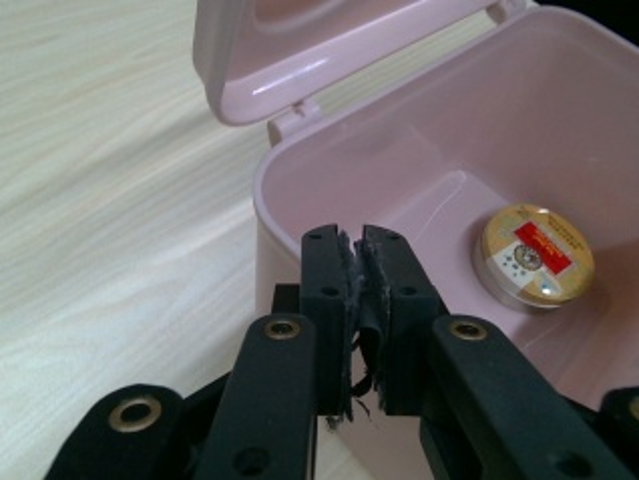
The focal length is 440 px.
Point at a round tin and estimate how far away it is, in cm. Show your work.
Location: (533, 264)
Endpoints: (491, 219), (571, 298)
Apparent span = sqrt((571 - 491)^2 + (298 - 219)^2) = 112 px
True span ≈ 6.5 cm
Depth = focal length * true span / apparent span = 440 * 6.5 / 112 = 25.5 cm
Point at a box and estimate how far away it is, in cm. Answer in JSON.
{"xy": [549, 119], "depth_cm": 26.4}
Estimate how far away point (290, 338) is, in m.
0.07
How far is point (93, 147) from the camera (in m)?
0.30
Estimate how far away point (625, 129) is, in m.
0.24
